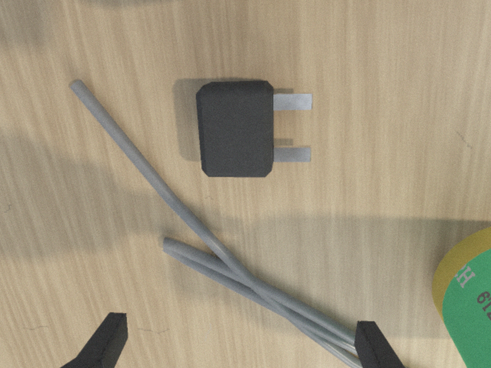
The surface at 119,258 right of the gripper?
no
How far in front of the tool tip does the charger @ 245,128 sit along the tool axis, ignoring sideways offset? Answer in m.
around 0.047 metres
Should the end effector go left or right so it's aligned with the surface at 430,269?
right
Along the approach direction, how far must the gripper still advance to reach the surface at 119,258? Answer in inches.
around 3.4 inches
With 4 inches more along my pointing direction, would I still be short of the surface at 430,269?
no
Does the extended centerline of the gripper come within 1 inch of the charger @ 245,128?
no
